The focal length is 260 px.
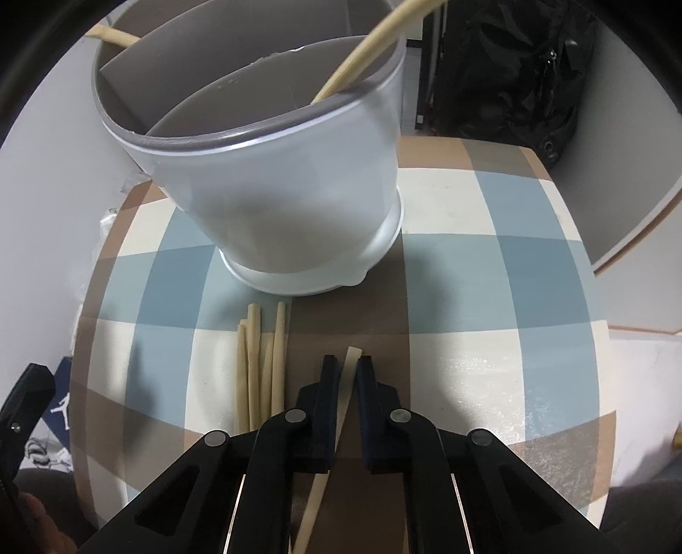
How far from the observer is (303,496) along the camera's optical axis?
10.3 cm

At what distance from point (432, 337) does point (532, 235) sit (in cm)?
10.7

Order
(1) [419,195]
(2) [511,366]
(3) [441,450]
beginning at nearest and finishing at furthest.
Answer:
(3) [441,450] < (2) [511,366] < (1) [419,195]

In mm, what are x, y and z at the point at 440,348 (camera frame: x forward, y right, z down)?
(128, 48, 27)

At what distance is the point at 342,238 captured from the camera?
0.11m

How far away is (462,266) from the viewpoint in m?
0.14

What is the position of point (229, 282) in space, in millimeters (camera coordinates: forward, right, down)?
(156, -75, -9)

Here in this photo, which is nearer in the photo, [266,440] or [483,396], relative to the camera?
[266,440]

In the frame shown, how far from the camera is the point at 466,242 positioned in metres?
0.15

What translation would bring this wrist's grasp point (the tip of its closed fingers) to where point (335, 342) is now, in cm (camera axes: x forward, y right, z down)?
(0.6, -0.8, -1.2)

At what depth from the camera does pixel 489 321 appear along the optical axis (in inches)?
5.12

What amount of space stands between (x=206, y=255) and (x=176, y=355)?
7.3 cm

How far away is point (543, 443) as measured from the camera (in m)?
0.10

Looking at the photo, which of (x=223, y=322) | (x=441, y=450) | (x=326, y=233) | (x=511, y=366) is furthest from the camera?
(x=223, y=322)

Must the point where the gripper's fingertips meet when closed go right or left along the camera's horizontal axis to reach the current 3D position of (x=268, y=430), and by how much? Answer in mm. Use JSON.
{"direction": "left", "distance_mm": 26}

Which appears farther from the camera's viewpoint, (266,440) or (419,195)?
(419,195)

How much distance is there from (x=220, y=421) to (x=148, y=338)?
84 mm

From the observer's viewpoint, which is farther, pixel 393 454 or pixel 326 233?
pixel 326 233

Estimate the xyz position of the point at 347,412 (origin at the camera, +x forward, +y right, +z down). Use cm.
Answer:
(12.0, 0.0, 5.7)

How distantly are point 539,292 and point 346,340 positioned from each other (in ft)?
0.40

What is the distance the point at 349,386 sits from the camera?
12.5 centimetres

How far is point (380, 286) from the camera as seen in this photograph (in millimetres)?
145

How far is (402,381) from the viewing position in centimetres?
12.4

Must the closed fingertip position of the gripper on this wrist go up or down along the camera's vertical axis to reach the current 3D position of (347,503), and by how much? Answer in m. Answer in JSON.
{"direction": "down", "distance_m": 0.067}

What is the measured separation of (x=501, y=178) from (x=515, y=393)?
161mm

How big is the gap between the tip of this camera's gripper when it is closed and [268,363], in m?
0.04

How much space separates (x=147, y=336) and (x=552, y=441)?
27.0 cm
